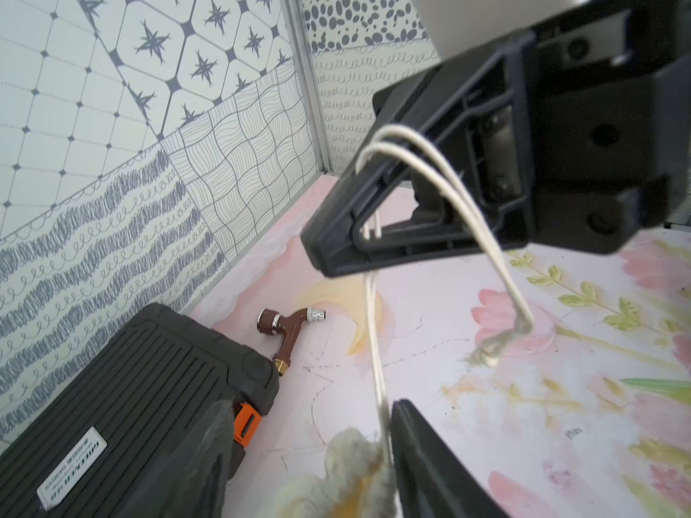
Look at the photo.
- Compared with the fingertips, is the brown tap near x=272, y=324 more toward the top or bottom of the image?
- Top.
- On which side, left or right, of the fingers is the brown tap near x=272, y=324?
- Left.
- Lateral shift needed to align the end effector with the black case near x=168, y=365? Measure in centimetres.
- 20 centimetres to the left.
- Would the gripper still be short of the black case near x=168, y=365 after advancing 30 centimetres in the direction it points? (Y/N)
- N.
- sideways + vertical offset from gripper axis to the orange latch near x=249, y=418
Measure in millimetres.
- 75 millimetres to the left, 239 millimetres down.
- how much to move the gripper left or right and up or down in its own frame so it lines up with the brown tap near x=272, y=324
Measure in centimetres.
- 6 centimetres to the left, 22 centimetres down.
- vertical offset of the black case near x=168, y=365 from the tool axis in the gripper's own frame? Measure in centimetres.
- 22 centimetres down.
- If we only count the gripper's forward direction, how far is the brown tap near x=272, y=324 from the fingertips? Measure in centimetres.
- 30 centimetres.
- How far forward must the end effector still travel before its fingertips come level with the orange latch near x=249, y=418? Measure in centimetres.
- 17 centimetres.
